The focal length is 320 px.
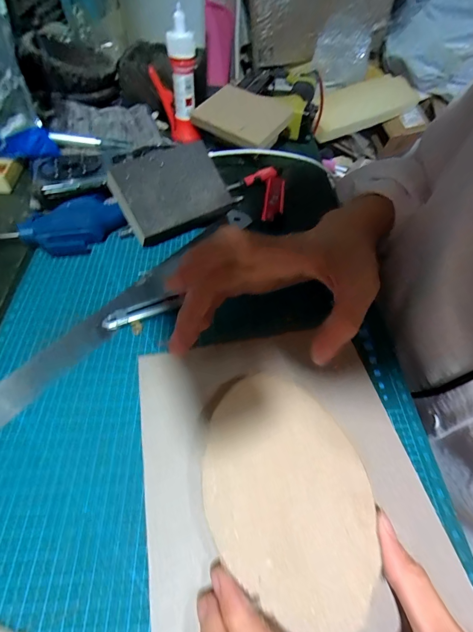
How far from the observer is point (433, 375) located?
0.771ft

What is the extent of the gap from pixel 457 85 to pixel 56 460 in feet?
5.103

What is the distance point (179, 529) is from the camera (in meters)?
0.174

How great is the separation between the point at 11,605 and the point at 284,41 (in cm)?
161.7

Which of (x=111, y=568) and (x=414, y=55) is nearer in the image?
(x=111, y=568)

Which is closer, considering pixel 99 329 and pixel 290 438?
pixel 290 438

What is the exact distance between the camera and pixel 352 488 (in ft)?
0.592

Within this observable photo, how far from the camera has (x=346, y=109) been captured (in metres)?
1.095

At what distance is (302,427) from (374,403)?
5.9cm

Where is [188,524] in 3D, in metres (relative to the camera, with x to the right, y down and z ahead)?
(-0.026, 0.114, 0.176)

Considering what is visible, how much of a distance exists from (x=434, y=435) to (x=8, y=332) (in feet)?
1.100

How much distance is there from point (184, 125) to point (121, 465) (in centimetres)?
40.4

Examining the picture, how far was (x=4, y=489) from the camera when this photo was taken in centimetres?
18.0

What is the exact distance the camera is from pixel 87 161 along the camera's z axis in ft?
1.081

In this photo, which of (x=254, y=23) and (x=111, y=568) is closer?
(x=111, y=568)

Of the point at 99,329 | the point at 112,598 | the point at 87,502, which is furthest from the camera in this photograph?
the point at 99,329

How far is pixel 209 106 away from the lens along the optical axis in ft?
1.354

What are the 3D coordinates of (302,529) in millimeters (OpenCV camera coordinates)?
(34, 110, 167)

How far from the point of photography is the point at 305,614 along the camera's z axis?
0.483 ft

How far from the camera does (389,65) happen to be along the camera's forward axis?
118.8 centimetres

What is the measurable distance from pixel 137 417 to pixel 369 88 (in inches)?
54.06

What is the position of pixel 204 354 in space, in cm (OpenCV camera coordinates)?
(-2.3, 2.8, 23.3)

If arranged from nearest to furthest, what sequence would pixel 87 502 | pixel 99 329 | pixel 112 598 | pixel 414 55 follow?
pixel 112 598
pixel 87 502
pixel 99 329
pixel 414 55
